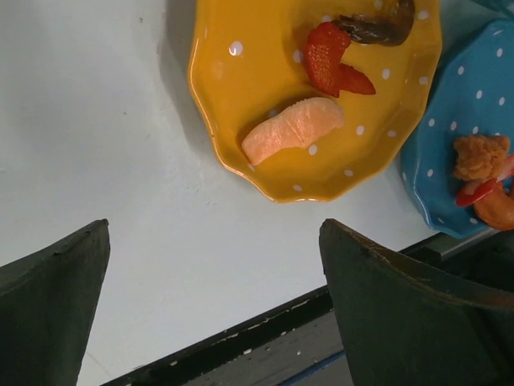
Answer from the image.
Question: Name the horizontal side of the gripper, as seen in the picture, where the food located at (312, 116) is.
Answer: Right

Question: Based on the image, should the gripper go right or left to line up with the yellow plate located at (257, 15)?
Answer: Right

Question: To head to the yellow plate located at (257, 15), should the food move down or up in the image?
Answer: Up

